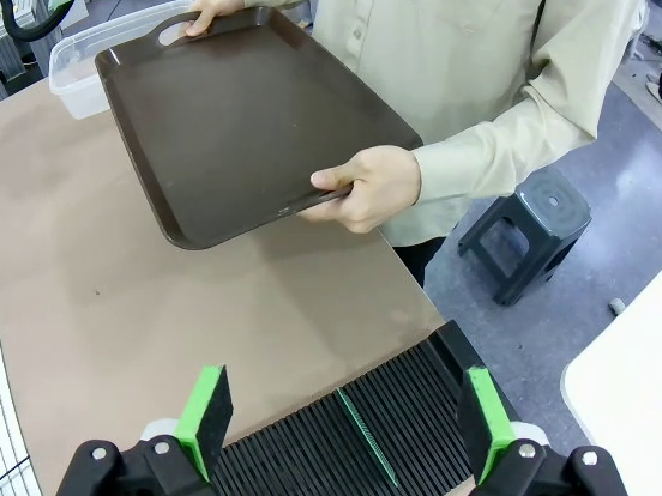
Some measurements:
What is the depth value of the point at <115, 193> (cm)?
64.2
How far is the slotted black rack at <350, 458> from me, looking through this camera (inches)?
18.0
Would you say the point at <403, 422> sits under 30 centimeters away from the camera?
nope
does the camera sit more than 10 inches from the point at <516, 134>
yep
